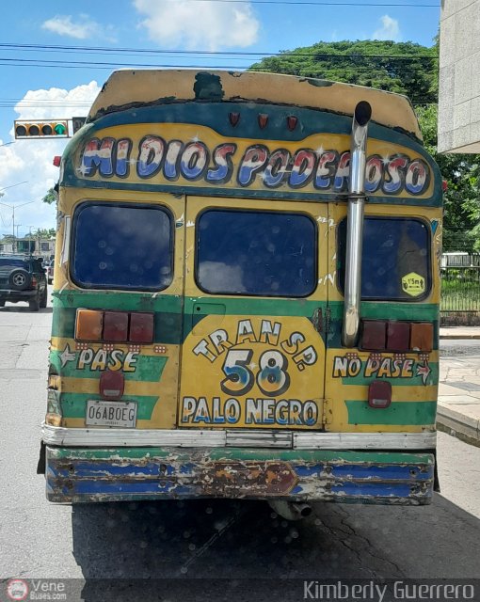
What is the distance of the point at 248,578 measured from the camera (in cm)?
449

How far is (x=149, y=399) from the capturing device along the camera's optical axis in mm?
4398

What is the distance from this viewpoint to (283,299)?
4.51 meters

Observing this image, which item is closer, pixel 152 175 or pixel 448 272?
pixel 152 175

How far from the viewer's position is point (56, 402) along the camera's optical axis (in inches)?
172

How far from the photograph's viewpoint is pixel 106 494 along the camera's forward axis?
169 inches

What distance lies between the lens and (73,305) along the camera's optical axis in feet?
14.4

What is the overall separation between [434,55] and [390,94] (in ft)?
145

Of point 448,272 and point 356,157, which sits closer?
point 356,157

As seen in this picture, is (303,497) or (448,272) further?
(448,272)

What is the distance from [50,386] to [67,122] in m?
18.8

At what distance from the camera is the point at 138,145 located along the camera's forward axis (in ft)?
14.6

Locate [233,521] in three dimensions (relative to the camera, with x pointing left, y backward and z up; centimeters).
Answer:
(5, -550, -164)

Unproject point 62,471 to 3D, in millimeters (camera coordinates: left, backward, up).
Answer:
(1021, -4258, -983)

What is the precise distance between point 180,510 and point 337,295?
226 centimetres

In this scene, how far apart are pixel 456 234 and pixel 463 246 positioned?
1.65 m

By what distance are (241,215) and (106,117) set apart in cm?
100

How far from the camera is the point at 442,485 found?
22.5ft

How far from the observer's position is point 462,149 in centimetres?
1330

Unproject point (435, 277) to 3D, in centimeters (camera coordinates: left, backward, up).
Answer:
(-125, -472, 15)

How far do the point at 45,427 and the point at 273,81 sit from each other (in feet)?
8.31
